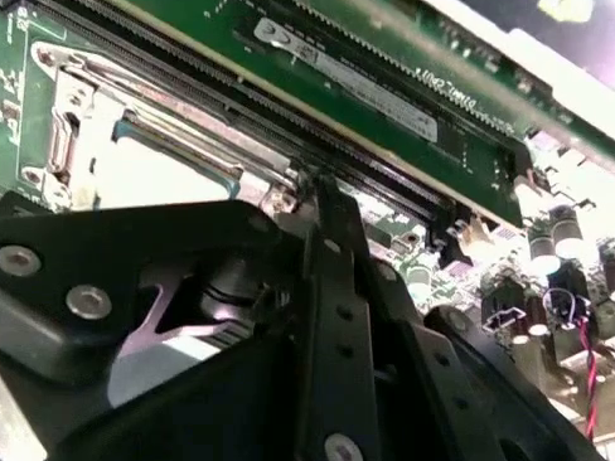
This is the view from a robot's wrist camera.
Estimate how far from the lens the spot at [98, 40] is. Measure in centimetres. Digits only.
13.5

Guess how far the spot at [374, 122] is from the lens. Measure in centimetres. Digits only.
11.1

how far away is the spot at [78, 299] from the camera in this shot
Measure in centimetres. Digits only.
7.2

Between the spot at [468, 285] and the spot at [98, 40], what's the distance? Measure in centimetres. Digits only.
14.3

what depth is the spot at [323, 426] at
Measure in centimetres. Digits only.
6.6

Estimate the camera's range to the spot at [295, 92]. Measure in centimetres. Digits only.
10.3

Taking the spot at [49, 315] as the reference, how far behind it is the spot at [468, 285] in depth? Measure in centimetres. Digits only.
11.3

Estimate the real-world distance between the spot at [78, 299] and the spot at [374, 122]. Measure in centimetres. Digits only.
7.0

